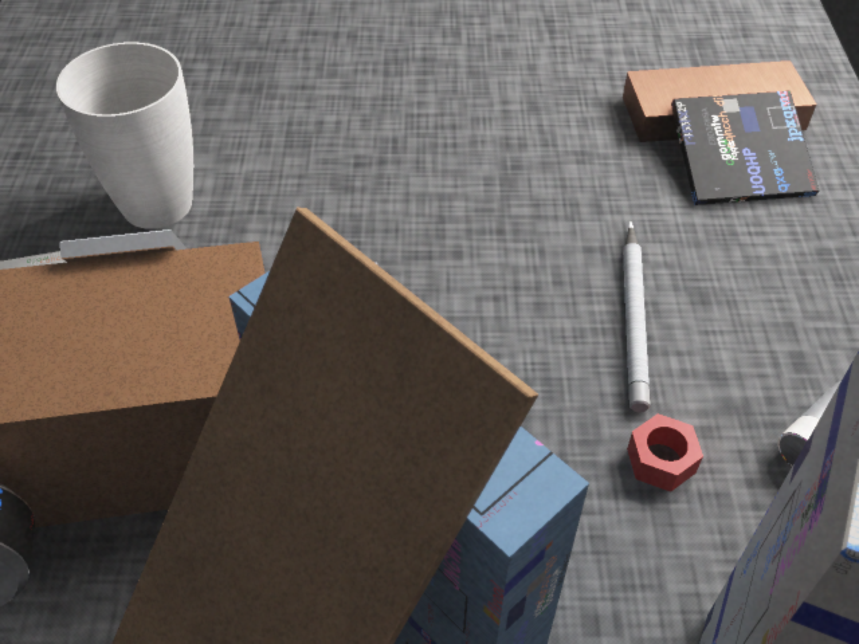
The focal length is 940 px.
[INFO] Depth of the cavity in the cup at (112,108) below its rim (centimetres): 9
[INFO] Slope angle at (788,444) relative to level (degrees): 90
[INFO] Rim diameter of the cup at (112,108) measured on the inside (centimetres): 7
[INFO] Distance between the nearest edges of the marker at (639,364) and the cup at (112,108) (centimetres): 27
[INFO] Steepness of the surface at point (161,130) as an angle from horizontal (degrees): 87
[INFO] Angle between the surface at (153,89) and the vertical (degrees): 5
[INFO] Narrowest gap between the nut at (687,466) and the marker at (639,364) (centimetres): 1
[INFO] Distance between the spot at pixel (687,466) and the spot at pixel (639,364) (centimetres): 7
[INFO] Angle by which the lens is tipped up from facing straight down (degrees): 40
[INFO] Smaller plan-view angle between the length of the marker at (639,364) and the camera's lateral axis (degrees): 84
